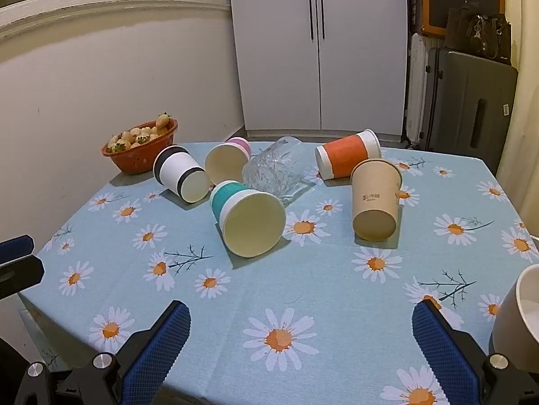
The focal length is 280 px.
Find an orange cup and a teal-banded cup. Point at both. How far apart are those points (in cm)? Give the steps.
Orange cup: pixel (336, 158), depth ~ 40.6 cm
Teal-banded cup: pixel (248, 215), depth ~ 28.9 cm
Difference across the image ~ 14.2 cm
Depth difference = 40.6 - 28.9 = 11.7 cm
Straight-line distance = sqrt(difference across the image**2 + depth difference**2) = sqrt(14.2**2 + 11.7**2) = 18.4 cm
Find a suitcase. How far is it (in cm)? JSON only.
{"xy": [471, 91], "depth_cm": 87.1}
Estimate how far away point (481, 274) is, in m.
0.266
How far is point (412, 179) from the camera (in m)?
0.433
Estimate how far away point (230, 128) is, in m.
1.642
